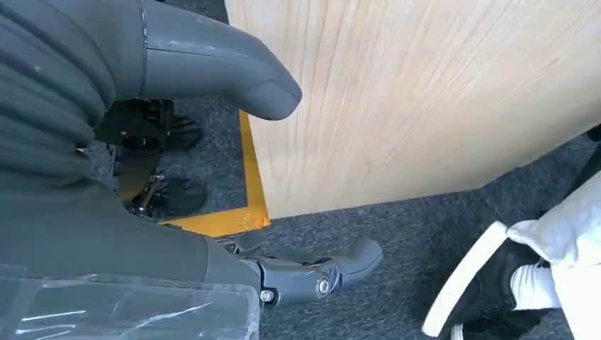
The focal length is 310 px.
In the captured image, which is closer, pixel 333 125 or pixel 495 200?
pixel 333 125

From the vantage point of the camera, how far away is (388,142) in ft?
1.55

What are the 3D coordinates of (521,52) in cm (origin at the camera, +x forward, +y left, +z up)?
(32.0, -23.2, 12.6)

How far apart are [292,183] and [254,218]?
238 millimetres

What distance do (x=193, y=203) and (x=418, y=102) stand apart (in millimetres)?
581

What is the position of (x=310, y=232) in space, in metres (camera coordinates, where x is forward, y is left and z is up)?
(0.741, -0.024, -0.146)

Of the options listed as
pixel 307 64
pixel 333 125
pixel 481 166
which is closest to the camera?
pixel 307 64

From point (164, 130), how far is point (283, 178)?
206 millimetres

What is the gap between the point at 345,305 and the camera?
686 mm

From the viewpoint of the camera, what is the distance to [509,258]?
541 mm

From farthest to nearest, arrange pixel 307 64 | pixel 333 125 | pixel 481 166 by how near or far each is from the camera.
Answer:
pixel 481 166 → pixel 333 125 → pixel 307 64

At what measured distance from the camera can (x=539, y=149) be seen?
0.62 meters

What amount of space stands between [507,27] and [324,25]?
177mm

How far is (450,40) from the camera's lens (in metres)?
0.28

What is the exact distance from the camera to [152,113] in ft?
1.35

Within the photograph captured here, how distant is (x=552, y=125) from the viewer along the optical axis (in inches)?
20.24

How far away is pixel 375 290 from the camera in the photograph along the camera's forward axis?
0.70 m

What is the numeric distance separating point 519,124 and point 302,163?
1.171 feet

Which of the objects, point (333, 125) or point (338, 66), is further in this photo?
point (333, 125)

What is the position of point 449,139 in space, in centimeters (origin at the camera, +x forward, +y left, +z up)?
(50.1, -24.4, 5.4)

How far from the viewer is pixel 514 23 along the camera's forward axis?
27.9cm

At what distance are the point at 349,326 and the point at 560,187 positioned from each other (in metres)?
0.70
